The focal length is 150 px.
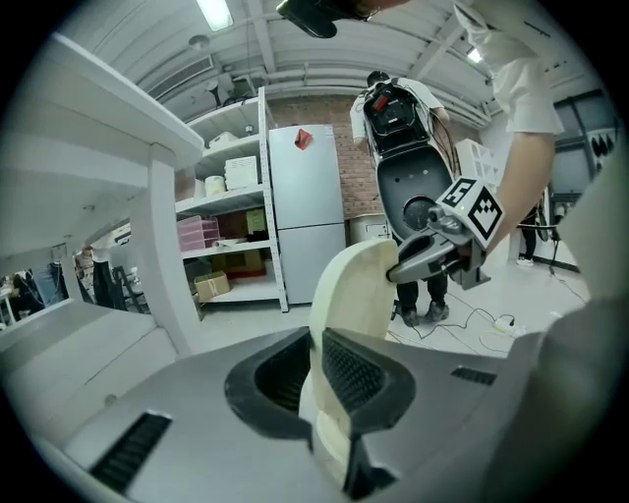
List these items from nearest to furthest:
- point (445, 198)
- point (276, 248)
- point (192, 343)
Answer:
point (192, 343) → point (445, 198) → point (276, 248)

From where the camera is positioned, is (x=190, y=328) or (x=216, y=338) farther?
(x=216, y=338)

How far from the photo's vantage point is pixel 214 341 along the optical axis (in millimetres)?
834

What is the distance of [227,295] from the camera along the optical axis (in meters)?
1.183

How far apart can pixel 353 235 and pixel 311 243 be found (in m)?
0.628

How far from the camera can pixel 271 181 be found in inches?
42.11

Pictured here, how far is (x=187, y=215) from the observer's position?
1.237m

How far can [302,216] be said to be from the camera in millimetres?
1106

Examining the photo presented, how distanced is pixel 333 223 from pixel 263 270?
986 millimetres

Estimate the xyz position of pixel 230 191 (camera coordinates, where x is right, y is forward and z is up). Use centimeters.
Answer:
(-64.4, 102.7, 49.4)

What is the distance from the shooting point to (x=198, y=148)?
134mm

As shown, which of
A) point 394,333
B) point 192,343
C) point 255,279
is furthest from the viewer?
point 255,279

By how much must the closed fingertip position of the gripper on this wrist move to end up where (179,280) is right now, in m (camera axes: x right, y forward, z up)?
(-0.163, 0.027, 0.022)

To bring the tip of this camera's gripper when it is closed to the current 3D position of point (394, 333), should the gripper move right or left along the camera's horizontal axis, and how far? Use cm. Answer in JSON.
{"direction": "right", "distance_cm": 49.9}

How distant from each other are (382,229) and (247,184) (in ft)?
3.838

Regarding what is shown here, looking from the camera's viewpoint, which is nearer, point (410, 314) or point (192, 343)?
point (192, 343)

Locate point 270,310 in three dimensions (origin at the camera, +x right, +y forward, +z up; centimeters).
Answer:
(-36.2, 122.0, -50.4)

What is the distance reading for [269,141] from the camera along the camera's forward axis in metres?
0.994

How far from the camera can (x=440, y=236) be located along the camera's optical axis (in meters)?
0.172

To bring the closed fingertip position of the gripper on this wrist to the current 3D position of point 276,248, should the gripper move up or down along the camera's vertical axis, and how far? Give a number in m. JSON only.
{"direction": "up", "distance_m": 0.094}

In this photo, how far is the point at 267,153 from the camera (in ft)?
3.389

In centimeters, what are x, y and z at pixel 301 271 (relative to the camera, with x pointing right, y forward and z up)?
(-8.9, 118.6, -14.8)

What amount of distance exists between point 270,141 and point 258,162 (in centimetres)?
27.7

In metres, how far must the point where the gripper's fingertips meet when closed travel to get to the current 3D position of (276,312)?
1.205

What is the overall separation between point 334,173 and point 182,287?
46.36 inches

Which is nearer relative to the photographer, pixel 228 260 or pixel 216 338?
pixel 216 338

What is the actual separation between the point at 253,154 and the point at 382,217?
4.228ft
